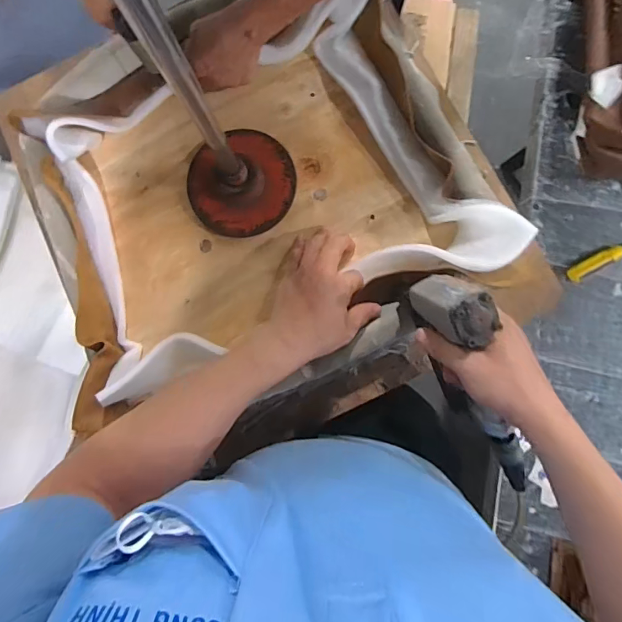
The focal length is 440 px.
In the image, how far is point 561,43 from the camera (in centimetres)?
91.0

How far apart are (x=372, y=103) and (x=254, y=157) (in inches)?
6.76

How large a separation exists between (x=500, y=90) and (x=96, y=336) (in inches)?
64.72

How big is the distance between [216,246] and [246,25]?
0.912ft

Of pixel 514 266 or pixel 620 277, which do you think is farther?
pixel 620 277

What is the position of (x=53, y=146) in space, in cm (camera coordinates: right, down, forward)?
(-32.2, -20.7, 49.2)

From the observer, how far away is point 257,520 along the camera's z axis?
0.963 feet

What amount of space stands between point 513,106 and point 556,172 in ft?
2.71

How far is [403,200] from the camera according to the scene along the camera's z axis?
0.57m

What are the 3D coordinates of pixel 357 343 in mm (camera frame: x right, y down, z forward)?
(54, 31, 554)

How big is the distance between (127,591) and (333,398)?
1.327 feet

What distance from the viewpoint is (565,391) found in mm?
924

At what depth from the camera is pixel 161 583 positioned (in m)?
0.24

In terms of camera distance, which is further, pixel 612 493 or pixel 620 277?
pixel 620 277

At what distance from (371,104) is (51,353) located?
4.472ft

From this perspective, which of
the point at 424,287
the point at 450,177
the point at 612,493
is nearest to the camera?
the point at 612,493

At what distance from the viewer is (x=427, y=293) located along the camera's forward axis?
0.47m

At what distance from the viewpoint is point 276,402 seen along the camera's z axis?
0.62m

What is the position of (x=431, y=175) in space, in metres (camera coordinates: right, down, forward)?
(0.154, -0.181, 0.558)

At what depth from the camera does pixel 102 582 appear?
24.7 centimetres

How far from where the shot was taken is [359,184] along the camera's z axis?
1.883 feet

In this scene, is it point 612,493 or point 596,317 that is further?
point 596,317

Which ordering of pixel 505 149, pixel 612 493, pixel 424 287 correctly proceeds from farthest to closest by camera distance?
pixel 505 149, pixel 424 287, pixel 612 493
